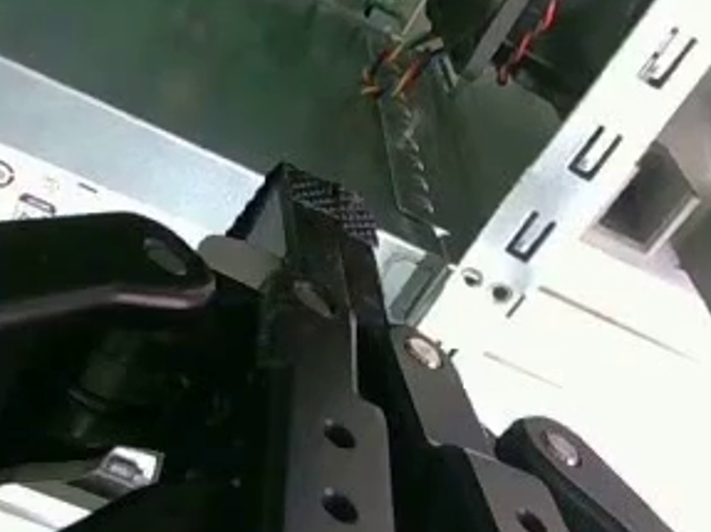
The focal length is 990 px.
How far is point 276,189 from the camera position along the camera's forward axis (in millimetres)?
160

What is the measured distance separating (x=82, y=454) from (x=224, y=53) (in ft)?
0.573

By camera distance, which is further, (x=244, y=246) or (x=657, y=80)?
(x=657, y=80)

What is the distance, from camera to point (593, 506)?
0.115m

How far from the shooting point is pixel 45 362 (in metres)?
0.100

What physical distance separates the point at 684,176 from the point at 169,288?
29.3cm

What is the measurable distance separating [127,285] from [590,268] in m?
0.340

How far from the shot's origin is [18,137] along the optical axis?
8.16 inches

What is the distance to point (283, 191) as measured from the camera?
0.156 metres

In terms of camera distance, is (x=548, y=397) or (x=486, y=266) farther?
(x=548, y=397)

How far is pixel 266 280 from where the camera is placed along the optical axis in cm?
12.7

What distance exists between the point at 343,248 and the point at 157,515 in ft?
0.227

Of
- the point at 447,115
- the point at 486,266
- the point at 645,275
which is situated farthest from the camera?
the point at 645,275

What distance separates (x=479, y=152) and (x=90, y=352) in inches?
7.27

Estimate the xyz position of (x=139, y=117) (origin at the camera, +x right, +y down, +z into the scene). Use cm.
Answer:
(-4.6, -3.2, 20.8)

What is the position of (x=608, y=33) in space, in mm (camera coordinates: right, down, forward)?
(48, -44, 195)

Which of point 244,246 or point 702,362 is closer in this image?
point 244,246

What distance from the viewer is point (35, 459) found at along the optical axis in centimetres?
10.4

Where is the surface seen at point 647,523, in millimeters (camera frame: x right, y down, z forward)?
(33, 30, 117)

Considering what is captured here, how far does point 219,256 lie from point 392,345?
26 mm

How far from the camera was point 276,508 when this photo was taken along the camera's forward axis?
3.23 inches

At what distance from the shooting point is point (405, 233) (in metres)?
0.227

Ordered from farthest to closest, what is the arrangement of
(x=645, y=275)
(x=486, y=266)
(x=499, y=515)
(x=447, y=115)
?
1. (x=645, y=275)
2. (x=447, y=115)
3. (x=486, y=266)
4. (x=499, y=515)
